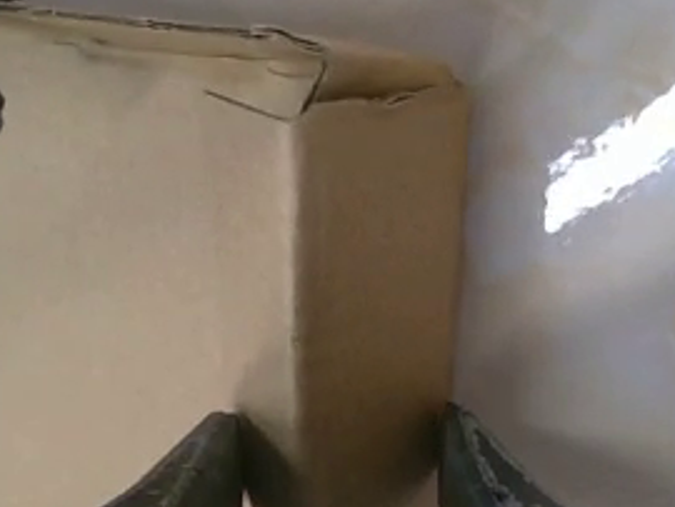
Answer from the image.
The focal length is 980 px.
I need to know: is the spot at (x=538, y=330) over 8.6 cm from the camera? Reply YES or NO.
YES
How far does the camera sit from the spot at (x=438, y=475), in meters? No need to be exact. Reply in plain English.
The z-distance from the camera to the spot at (x=438, y=475) is 0.15 m.
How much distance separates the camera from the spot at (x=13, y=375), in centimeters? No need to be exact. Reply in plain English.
The spot at (x=13, y=375) has a depth from the camera of 21 cm.
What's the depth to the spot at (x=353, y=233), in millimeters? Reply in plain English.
In camera coordinates, the spot at (x=353, y=233) has a depth of 122 mm.
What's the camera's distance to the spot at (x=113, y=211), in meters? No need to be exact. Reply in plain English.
The camera is separated from the spot at (x=113, y=211) by 0.18 m.
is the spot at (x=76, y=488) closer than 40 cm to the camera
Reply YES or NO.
YES
